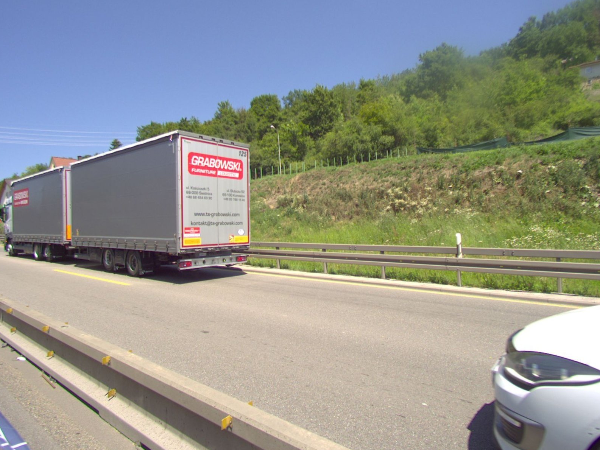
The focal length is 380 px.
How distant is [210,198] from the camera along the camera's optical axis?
9048mm

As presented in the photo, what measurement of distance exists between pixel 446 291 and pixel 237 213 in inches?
210

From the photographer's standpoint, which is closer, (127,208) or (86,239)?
(127,208)

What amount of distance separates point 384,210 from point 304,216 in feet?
18.4

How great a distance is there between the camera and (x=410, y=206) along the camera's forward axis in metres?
22.0

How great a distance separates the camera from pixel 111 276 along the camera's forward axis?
12.2 m

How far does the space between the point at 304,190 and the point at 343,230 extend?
18.2 ft

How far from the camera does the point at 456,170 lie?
2441 centimetres

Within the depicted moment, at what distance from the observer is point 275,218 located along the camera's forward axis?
1104 centimetres

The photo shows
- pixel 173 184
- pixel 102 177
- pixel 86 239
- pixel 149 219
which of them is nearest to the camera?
pixel 173 184

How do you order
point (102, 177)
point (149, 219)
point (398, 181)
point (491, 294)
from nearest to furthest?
point (491, 294) < point (149, 219) < point (102, 177) < point (398, 181)

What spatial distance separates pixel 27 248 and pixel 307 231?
15.4 m

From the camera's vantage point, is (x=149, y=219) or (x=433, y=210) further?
(x=433, y=210)

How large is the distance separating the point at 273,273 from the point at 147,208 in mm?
4203

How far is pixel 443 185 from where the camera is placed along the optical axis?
23.2 m

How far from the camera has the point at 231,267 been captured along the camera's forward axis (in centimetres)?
985

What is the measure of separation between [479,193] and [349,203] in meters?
7.96

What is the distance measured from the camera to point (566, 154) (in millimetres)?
21283

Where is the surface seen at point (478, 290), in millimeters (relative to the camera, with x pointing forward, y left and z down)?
(8562, -3970, 1409)

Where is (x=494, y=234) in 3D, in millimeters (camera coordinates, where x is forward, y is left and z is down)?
(16611, -8381, 390)

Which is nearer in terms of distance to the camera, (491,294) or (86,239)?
(491,294)

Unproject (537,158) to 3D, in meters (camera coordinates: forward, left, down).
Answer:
(22.05, -13.58, -3.71)

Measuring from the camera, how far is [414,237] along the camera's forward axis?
60.5 feet
